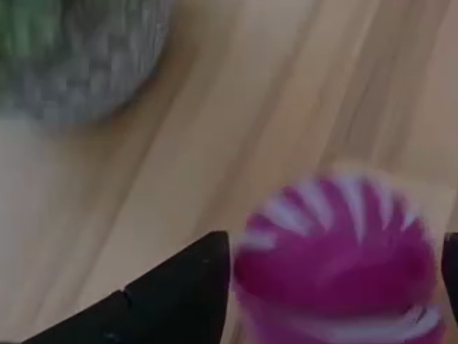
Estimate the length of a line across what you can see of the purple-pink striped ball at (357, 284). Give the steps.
True size ≈ 4.8 cm
Edges: (236, 292), (437, 279)
Size in pixels = √((437 − 236)² + (292 − 279)²) = 201 px
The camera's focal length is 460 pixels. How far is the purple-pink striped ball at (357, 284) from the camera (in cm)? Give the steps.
Distance = focal length × true size / size in pixels = 460 × 4.8 / 201 = 11.0 cm
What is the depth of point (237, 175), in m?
0.16
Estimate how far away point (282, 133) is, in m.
0.17
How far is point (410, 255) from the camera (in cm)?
10.5
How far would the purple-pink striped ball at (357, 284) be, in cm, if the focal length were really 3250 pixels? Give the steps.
Distance = focal length × true size / size in pixels = 3250 × 4.8 / 201 = 77.6 cm
